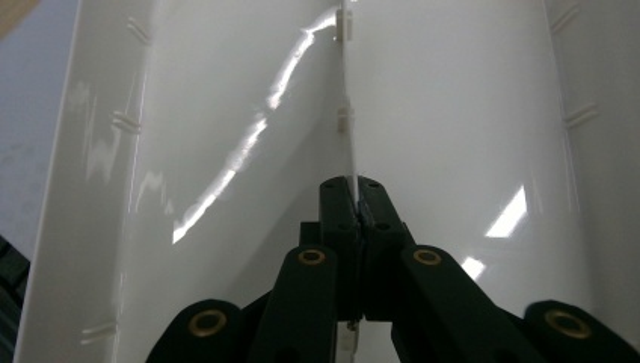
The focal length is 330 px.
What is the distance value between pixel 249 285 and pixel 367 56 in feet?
0.457

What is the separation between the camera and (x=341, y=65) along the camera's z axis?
0.186m

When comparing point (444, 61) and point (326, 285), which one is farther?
point (444, 61)

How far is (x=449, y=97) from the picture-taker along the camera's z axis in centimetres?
18.0

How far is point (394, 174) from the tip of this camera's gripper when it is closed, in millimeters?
68

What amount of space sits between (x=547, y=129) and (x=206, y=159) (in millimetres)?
185

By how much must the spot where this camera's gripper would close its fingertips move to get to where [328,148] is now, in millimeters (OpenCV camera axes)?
(-5, -25, 64)

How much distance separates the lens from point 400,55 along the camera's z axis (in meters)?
0.185

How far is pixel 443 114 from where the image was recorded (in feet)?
0.584

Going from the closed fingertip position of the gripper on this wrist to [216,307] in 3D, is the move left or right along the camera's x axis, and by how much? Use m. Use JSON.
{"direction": "left", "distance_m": 0.029}

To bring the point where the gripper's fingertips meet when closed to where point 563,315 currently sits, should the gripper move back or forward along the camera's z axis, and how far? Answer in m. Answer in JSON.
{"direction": "back", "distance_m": 0.053}

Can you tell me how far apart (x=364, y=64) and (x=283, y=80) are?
47mm

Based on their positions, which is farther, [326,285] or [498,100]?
[498,100]

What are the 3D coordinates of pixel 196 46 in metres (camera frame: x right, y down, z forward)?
(-0.072, -0.079, 0.191)

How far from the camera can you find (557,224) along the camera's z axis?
16.5 cm

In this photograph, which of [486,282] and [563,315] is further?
[486,282]

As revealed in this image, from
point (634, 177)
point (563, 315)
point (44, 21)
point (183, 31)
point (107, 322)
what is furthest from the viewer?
point (44, 21)

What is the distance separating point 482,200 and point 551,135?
0.173ft

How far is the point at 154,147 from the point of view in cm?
18.1

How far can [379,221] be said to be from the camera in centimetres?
8.6

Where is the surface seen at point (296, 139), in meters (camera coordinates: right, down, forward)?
(-0.013, -0.023, 0.179)

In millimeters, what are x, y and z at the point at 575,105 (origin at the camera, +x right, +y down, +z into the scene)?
(134, -40, 170)

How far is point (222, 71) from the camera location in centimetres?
18.8

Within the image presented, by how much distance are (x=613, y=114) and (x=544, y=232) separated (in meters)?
0.062

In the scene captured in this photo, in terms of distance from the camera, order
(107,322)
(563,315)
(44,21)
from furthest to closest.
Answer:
(44,21)
(107,322)
(563,315)

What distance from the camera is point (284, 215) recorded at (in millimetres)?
172

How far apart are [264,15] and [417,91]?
0.326ft
